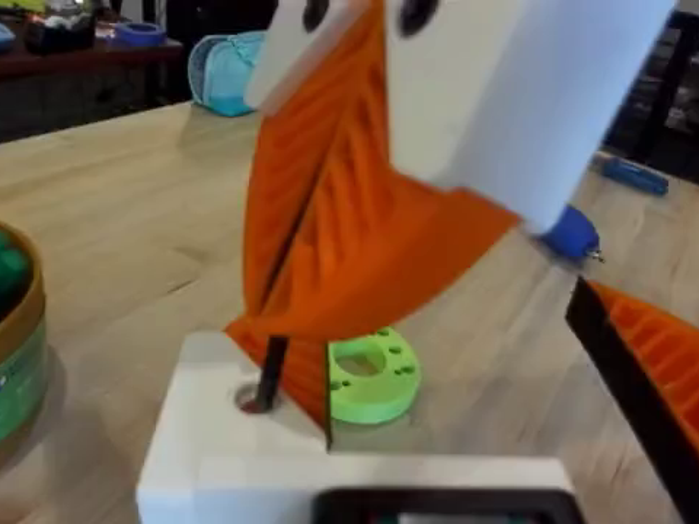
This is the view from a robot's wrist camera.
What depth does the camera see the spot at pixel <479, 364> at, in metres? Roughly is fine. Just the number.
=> 0.41
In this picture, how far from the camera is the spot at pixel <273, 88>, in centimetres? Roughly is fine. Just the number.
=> 16
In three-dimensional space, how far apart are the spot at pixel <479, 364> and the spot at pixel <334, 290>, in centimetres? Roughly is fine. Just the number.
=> 32
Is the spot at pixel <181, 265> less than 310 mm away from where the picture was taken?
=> No.
